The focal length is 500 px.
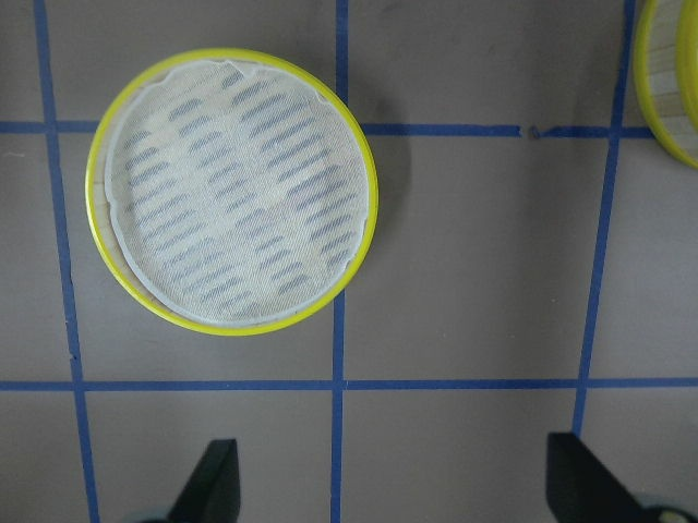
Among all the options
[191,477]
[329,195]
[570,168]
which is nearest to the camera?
[191,477]

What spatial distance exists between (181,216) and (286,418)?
0.219 metres

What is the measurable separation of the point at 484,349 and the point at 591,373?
0.361 ft

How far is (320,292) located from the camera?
1.368 feet

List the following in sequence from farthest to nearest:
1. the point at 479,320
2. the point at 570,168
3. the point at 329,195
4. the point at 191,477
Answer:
the point at 479,320, the point at 570,168, the point at 329,195, the point at 191,477

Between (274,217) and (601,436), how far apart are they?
15.40 inches

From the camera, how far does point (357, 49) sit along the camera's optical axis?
41.7 centimetres

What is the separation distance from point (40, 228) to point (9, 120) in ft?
0.306

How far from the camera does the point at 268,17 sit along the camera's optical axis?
0.409 meters

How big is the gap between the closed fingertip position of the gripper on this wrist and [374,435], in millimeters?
358

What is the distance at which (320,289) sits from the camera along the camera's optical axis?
42.8cm

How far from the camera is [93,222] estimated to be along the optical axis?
386mm

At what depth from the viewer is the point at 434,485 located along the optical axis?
513 mm

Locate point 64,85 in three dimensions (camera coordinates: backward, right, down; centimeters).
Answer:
(-41.6, -24.1, -14.3)

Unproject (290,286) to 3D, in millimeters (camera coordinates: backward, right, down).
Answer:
(-429, -55, 24)

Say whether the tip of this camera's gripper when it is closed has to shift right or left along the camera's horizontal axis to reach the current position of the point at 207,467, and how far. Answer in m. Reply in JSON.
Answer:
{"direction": "left", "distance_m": 0.048}

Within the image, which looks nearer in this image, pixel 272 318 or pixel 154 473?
pixel 272 318

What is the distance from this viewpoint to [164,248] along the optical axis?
0.418 meters

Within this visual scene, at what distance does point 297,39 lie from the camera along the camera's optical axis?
414 millimetres

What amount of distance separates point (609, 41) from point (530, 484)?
0.427 metres

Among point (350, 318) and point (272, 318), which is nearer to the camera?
point (272, 318)

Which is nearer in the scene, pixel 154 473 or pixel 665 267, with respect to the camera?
pixel 665 267

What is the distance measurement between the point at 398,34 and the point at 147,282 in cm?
29.0

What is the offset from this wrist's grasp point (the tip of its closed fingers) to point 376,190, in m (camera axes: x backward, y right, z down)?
(-0.224, 0.005, -0.112)

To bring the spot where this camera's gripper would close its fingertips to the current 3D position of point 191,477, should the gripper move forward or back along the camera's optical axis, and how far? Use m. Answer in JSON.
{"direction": "back", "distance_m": 0.036}

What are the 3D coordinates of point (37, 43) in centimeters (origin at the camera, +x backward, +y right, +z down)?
(-40.8, -25.9, -17.6)

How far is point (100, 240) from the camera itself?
389 millimetres
